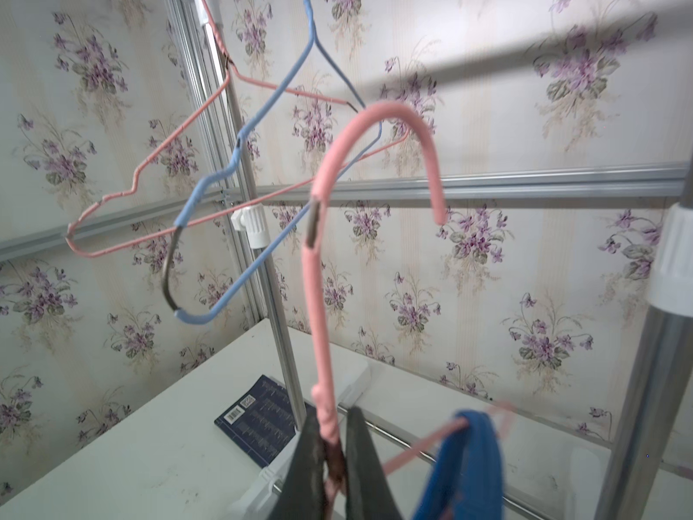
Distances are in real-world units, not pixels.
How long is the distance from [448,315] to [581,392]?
0.23 m

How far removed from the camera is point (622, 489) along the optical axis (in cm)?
21.5

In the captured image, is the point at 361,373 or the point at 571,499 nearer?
the point at 571,499

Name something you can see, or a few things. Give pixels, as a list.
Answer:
- pink hanger [322,315]

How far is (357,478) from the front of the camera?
68 millimetres

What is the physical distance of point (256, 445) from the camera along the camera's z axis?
0.52 metres

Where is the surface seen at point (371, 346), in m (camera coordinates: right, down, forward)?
(0.061, 0.201, 0.734)

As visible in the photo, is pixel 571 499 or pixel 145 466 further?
pixel 145 466

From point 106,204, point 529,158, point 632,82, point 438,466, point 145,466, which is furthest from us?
point 106,204

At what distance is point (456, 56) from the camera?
448 mm

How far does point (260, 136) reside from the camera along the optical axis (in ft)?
2.33

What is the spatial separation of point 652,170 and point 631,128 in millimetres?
58

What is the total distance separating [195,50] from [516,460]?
101.9 centimetres

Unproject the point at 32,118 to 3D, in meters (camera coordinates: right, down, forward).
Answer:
(-0.578, -0.241, 0.507)

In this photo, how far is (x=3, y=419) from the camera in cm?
51.8

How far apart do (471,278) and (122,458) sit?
0.73 metres

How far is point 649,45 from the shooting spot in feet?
1.13

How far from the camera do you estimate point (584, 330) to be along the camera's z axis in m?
0.47
